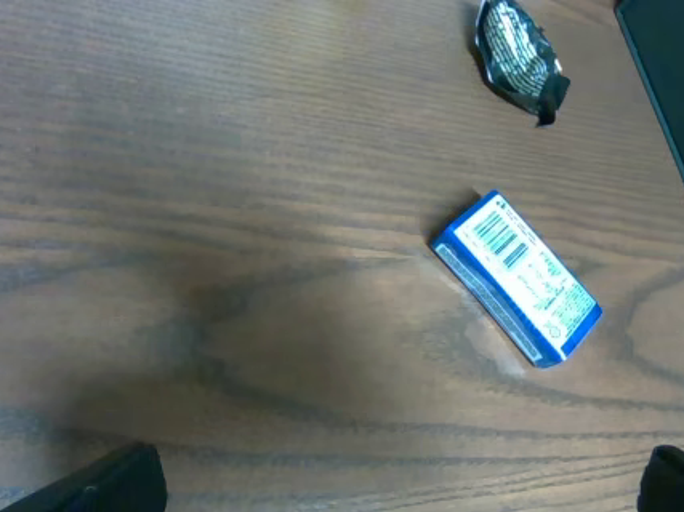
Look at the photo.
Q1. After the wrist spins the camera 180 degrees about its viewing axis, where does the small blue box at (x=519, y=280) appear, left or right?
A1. left

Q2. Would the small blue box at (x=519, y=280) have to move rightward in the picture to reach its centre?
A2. no

